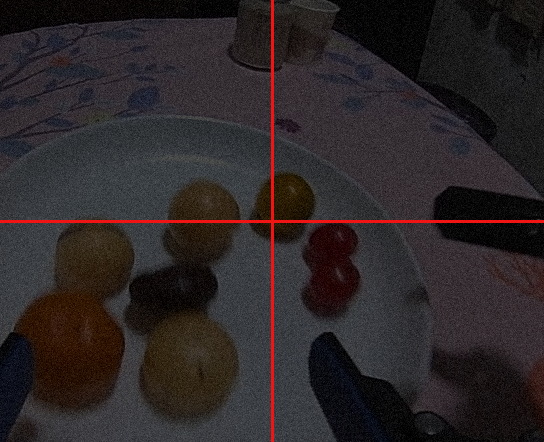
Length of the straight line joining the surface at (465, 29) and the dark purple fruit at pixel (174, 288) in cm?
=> About 175.2cm
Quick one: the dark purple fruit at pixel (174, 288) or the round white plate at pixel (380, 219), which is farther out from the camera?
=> The round white plate
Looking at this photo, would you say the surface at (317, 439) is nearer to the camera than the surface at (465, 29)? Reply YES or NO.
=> YES
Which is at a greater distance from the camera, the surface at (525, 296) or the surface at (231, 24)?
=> The surface at (231, 24)
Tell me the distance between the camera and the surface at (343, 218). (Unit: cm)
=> About 28.1cm
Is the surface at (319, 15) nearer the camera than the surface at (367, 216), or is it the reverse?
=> The surface at (367, 216)
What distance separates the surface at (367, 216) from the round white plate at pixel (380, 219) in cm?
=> About 1.0cm
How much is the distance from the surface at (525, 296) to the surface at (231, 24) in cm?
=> About 52.0cm
